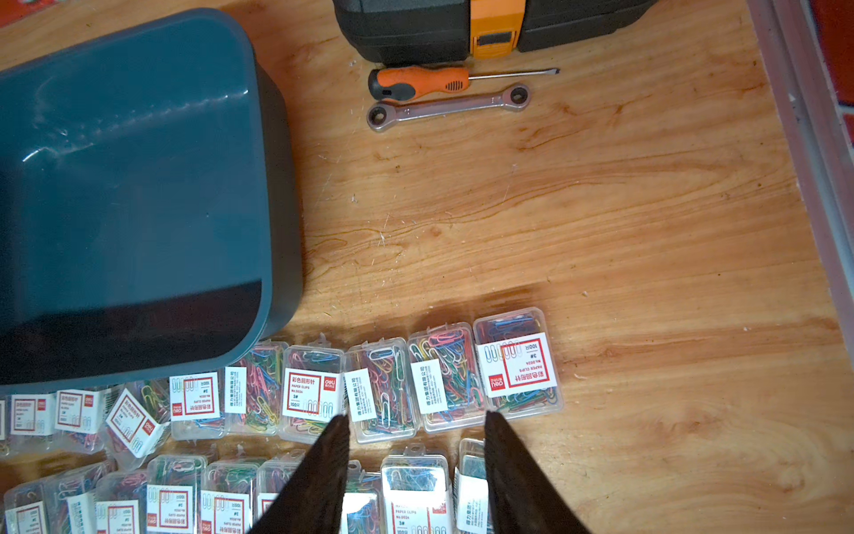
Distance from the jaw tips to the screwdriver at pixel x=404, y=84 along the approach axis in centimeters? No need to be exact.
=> The remaining forward travel before the fingers are even with the screwdriver is 22 cm.
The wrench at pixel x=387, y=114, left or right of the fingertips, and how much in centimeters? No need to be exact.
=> The left/right displacement of the wrench relative to the tool tip is 3 cm to the left.
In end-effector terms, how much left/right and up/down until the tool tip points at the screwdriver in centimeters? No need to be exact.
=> Before approaching the screwdriver, the arm must first move 1 cm to the left and 10 cm up.
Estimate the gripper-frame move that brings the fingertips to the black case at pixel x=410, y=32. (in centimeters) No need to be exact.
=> Measured from the fingertips in the gripper frame, the black case at pixel x=410, y=32 lies 1 cm to the left, 13 cm up and 21 cm forward.
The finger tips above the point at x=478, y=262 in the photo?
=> No.
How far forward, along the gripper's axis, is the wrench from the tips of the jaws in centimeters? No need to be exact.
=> The wrench lies ahead of the gripper tips, along the gripper axis, by 22 cm.
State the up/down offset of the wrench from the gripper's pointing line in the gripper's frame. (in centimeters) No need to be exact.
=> In the wrist view, the vertical jog that puts the tool tip in line with the wrench is 8 cm up.
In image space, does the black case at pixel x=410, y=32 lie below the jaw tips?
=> No.
